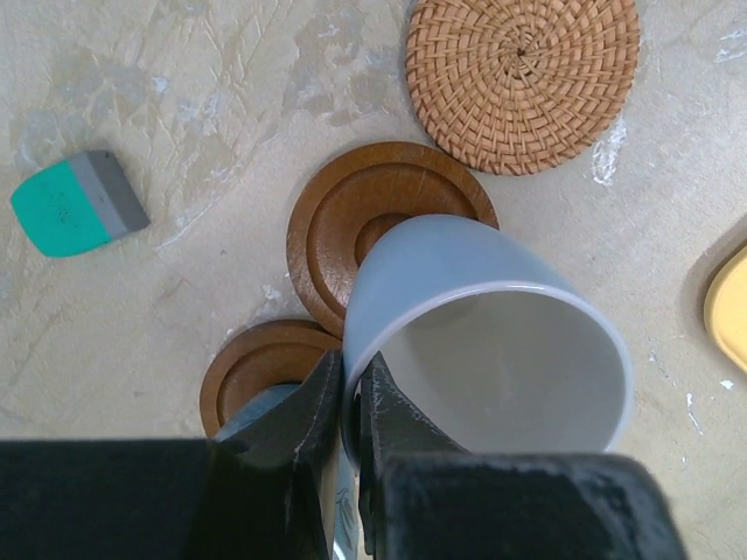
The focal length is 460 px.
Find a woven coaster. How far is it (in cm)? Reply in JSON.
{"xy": [517, 82], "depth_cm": 21.3}
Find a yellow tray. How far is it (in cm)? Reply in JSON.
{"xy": [725, 315], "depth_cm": 24.3}
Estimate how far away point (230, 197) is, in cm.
23.7
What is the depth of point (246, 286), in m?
0.25
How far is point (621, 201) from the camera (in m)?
0.23
